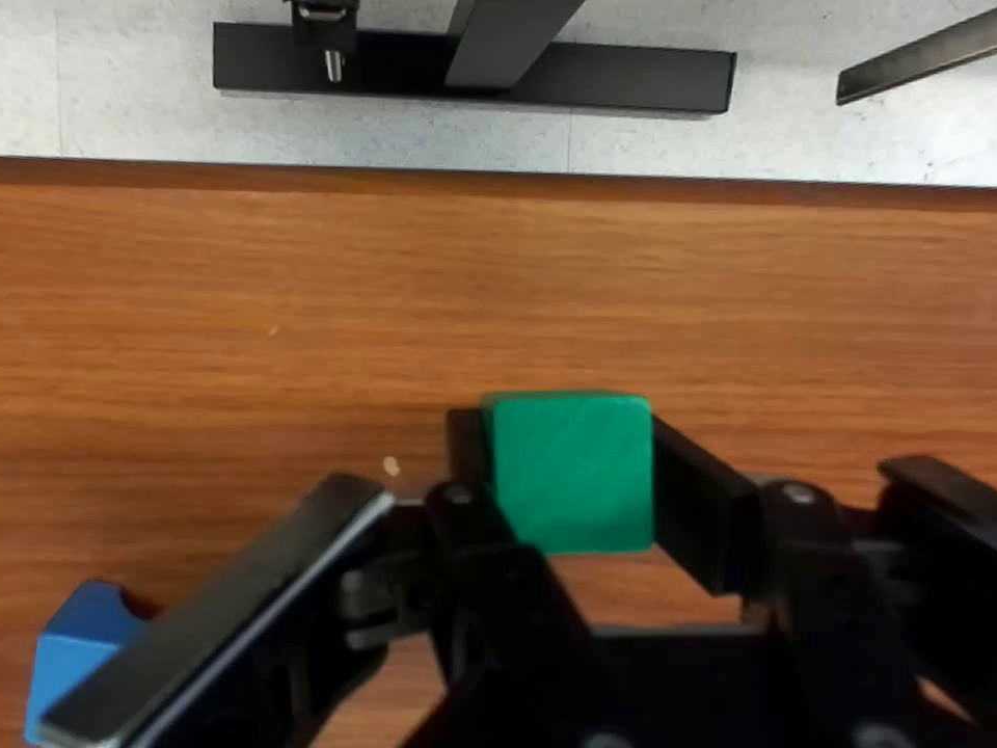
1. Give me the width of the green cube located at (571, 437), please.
~30 millimetres
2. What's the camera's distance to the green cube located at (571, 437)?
~142 millimetres
